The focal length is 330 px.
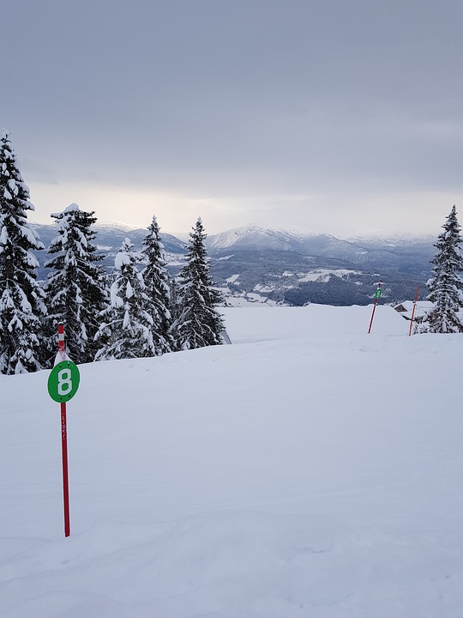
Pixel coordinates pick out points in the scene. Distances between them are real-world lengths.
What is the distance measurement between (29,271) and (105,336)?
5.64 meters

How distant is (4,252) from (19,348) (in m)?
4.83

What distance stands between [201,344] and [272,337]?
339 inches

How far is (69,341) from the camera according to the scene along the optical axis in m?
19.3

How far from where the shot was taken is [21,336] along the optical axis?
1653cm

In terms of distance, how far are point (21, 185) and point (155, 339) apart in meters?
11.6

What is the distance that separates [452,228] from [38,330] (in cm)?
3094

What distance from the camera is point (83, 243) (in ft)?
62.1

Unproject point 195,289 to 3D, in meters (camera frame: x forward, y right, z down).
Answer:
(24.88, -2.68, -1.45)

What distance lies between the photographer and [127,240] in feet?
60.4

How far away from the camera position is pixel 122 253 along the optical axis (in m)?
18.8

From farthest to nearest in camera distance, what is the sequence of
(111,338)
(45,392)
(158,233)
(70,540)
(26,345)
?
1. (158,233)
2. (111,338)
3. (26,345)
4. (45,392)
5. (70,540)

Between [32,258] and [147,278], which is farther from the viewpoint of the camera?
[147,278]

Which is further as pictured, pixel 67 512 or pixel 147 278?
pixel 147 278

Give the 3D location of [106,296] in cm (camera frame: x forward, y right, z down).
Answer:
(2152, -813, -81)

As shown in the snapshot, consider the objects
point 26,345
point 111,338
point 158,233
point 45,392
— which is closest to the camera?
point 45,392

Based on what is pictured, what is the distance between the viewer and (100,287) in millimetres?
20672

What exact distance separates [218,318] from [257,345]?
11.8m

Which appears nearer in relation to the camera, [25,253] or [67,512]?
[67,512]

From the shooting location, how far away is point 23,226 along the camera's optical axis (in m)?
16.7

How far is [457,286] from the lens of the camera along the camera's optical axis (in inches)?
1062

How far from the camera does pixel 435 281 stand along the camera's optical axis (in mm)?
27703

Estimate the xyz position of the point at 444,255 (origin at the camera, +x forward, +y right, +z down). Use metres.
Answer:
(26.94, 17.38, -4.37)
